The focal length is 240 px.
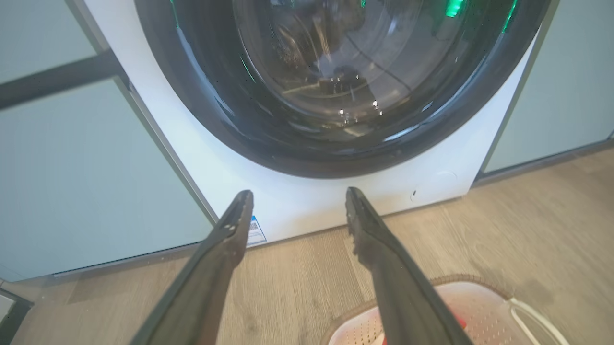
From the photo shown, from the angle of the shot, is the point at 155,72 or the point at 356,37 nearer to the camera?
the point at 155,72

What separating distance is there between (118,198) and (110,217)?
64 mm

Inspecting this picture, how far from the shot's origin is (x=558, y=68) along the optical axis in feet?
1.36

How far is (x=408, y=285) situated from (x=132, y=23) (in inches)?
13.67

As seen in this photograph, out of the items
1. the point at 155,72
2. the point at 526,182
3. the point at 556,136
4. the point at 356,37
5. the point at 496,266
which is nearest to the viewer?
the point at 155,72

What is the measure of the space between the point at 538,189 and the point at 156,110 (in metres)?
0.91

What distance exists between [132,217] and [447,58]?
61.7 cm

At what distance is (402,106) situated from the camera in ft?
1.20

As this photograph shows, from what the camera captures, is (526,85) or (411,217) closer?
(526,85)

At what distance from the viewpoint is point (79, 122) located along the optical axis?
1.040 ft

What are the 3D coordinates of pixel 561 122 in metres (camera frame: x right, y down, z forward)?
(0.596, -0.105, 0.517)

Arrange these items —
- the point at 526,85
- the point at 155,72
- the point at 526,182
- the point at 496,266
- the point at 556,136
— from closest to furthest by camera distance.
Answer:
1. the point at 155,72
2. the point at 526,85
3. the point at 496,266
4. the point at 556,136
5. the point at 526,182

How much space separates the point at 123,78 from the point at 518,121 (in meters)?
0.71

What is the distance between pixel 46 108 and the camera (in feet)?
0.97

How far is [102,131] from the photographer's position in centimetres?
33.2

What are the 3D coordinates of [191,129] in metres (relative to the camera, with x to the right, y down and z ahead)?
(-0.170, -0.055, 0.345)

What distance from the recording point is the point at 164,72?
0.27m

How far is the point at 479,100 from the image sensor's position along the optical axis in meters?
0.35

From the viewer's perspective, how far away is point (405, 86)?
1.174 ft

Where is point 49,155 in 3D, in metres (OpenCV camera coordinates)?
(-0.394, -0.016, 0.341)

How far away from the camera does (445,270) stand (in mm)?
500

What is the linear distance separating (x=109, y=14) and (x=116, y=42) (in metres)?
0.03

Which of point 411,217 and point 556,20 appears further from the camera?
point 411,217
